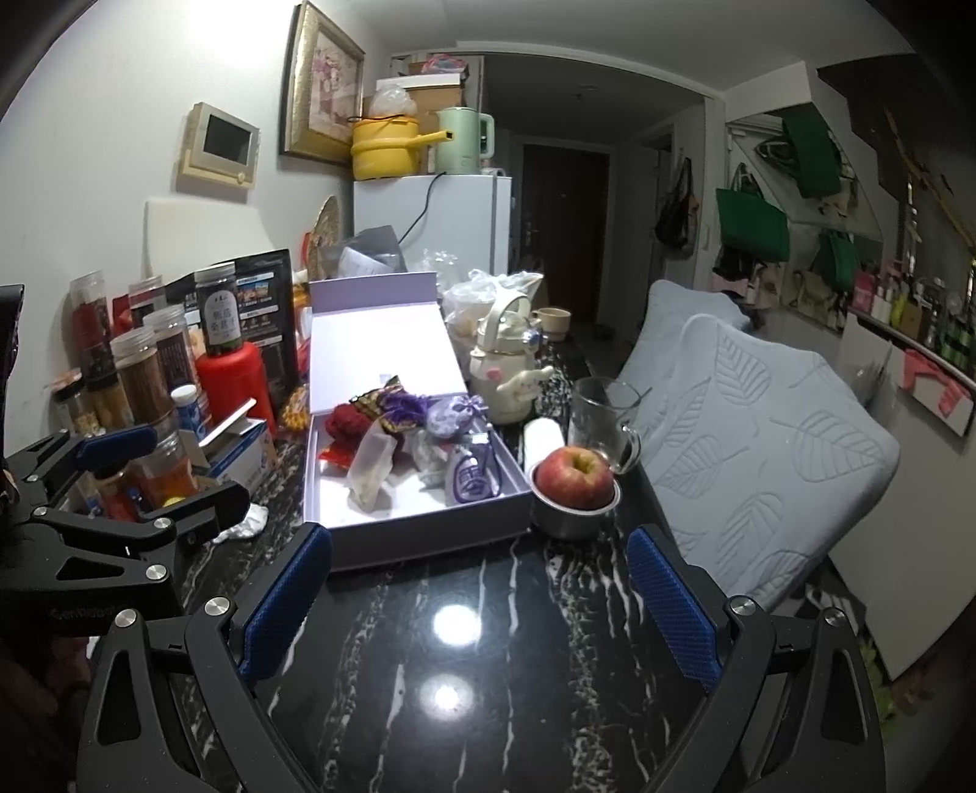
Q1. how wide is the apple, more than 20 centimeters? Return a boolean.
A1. False

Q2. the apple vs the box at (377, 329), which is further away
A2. The box.

